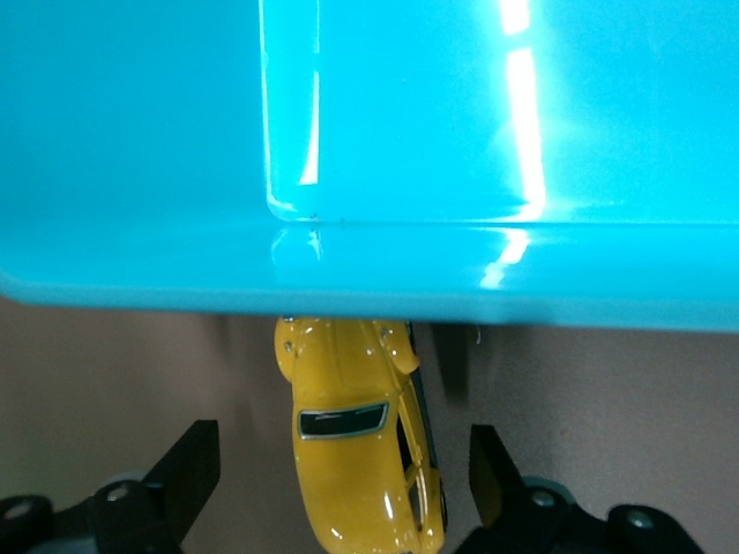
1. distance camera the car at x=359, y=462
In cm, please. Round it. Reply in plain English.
The car at x=359, y=462 sits 14 cm from the camera.
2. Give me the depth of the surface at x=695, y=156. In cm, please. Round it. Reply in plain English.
The distance from the camera to the surface at x=695, y=156 comes out to 15 cm.
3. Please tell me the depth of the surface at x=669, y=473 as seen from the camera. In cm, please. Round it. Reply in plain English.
From the lens, the surface at x=669, y=473 is about 16 cm away.
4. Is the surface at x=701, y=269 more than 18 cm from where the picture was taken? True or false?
False.
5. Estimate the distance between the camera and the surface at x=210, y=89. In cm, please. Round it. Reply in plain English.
Measured from the camera, the surface at x=210, y=89 is 15 cm away.
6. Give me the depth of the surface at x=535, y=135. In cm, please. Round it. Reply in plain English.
In camera coordinates, the surface at x=535, y=135 has a depth of 15 cm.
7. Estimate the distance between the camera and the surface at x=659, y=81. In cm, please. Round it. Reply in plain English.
By my estimate, the surface at x=659, y=81 is 15 cm from the camera.
